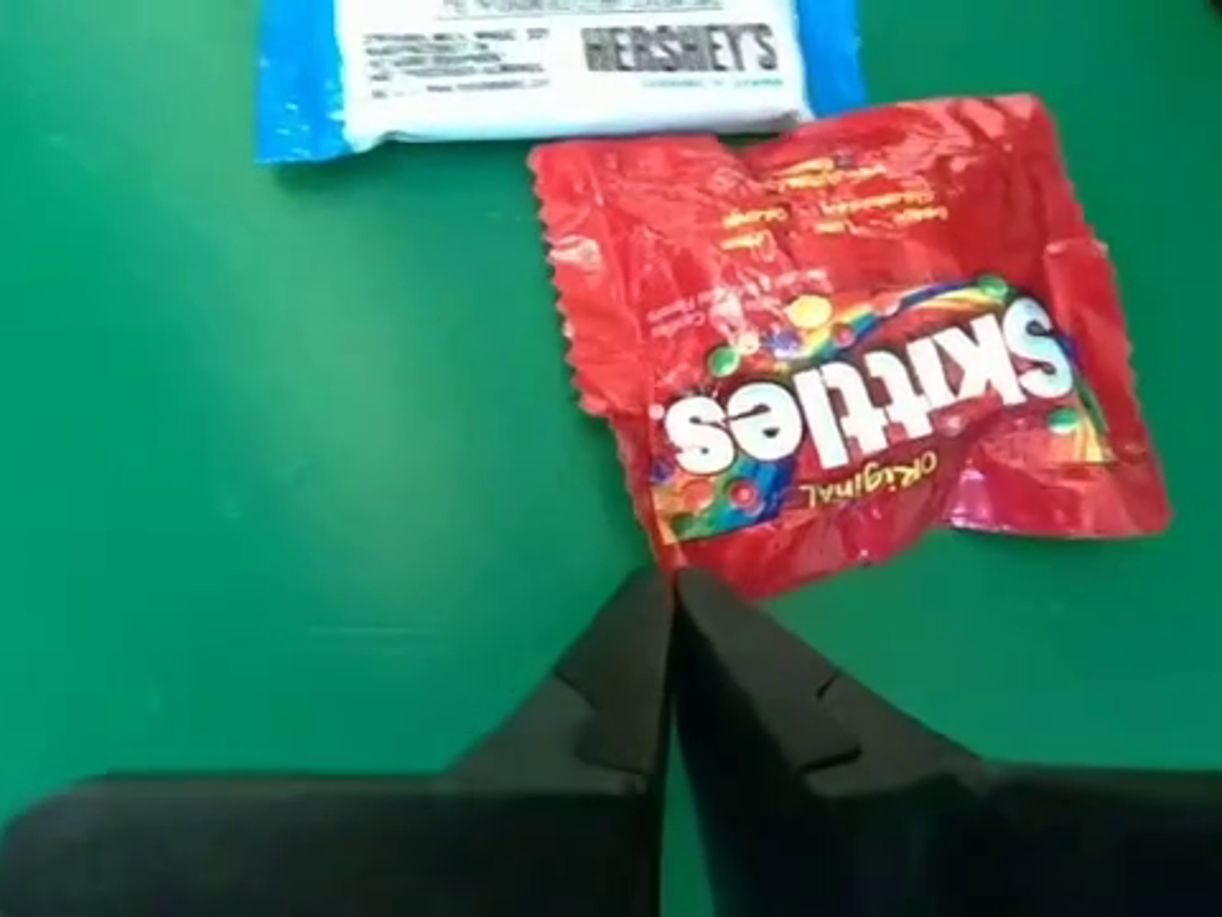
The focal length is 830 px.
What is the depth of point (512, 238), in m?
0.12
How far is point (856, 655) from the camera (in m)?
0.11
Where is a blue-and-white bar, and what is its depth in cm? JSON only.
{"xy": [543, 62], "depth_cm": 12.3}
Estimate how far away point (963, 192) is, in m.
0.12
